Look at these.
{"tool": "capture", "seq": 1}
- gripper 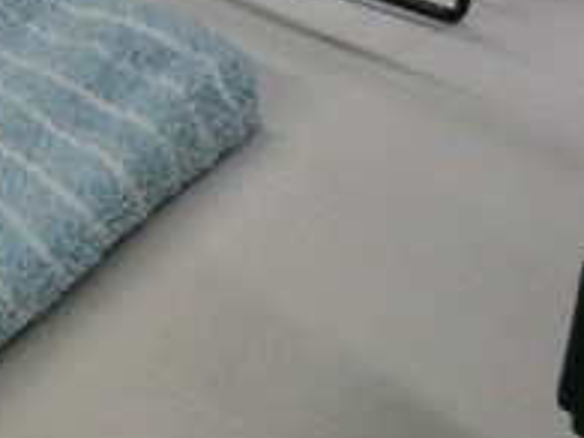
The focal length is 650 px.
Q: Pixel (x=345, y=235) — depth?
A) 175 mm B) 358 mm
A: A
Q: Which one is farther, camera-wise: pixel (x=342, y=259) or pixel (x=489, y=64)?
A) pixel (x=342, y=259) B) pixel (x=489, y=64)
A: B
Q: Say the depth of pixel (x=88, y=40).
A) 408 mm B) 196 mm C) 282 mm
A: B
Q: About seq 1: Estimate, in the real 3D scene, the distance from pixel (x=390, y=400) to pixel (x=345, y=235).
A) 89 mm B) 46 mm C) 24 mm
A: B
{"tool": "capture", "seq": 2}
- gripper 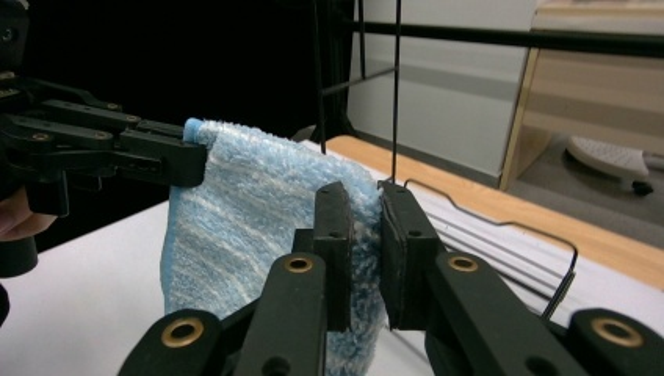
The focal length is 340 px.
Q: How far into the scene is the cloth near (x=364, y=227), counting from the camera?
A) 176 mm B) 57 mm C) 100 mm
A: C
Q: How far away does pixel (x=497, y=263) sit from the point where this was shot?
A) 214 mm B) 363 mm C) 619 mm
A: B
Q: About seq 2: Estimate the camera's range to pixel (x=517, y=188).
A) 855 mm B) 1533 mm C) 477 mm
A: B
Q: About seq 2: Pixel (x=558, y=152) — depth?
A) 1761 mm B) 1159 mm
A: A
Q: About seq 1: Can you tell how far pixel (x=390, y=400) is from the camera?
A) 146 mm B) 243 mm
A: A
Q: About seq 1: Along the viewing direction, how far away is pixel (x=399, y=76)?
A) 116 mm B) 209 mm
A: B
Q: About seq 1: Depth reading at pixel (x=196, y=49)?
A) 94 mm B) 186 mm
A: B
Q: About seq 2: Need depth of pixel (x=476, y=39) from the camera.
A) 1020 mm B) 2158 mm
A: A
